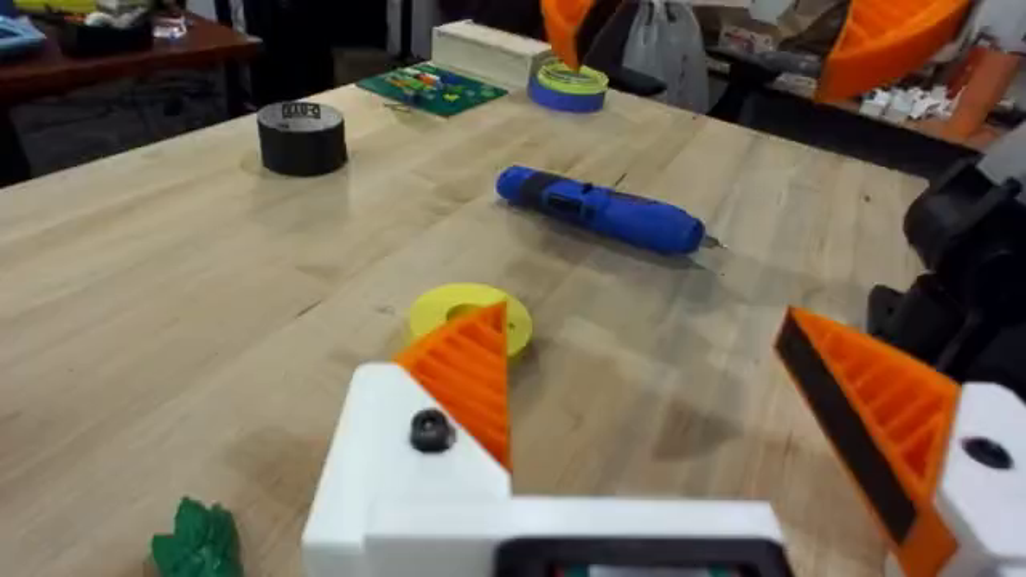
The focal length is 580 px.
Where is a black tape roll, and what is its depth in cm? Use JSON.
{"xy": [305, 151], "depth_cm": 58.2}
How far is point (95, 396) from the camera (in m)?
0.345
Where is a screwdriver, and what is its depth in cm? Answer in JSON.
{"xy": [646, 223], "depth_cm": 54.2}
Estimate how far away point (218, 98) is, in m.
3.091
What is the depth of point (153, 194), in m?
0.534
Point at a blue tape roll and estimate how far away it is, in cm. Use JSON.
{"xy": [568, 103], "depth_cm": 86.2}
